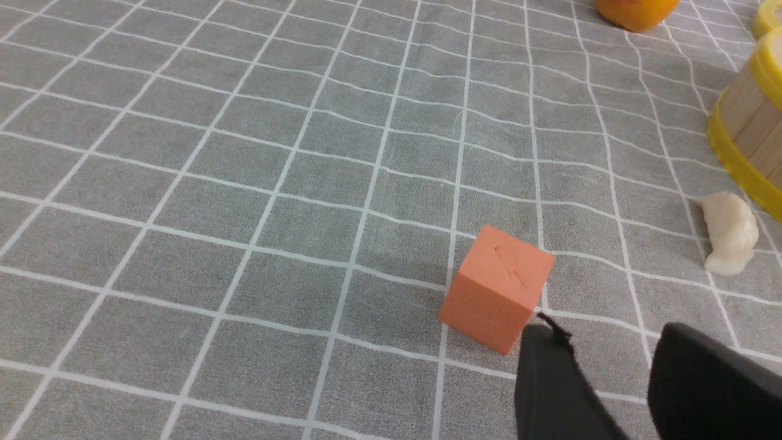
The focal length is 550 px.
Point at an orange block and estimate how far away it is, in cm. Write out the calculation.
Pixel: (498, 287)
Opposite edges: (471, 337), (522, 241)
Apparent size = √((522 − 471)² + (337 − 241)²) = 109 px
Physical size ≈ 4.8 cm
Depth = focal length × physical size ÷ apparent size = 550 × 4.8 ÷ 109 = 24.2 cm
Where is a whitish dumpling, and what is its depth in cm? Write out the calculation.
Pixel: (727, 231)
Opposite edges: (722, 192), (735, 273)
Apparent size = √((735 − 722)² + (273 − 192)²) = 82 px
Physical size ≈ 4.9 cm
Depth = focal length × physical size ÷ apparent size = 550 × 4.9 ÷ 82 = 32.9 cm
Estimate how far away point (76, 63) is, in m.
0.332
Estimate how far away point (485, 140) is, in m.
0.359
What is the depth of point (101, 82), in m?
0.324
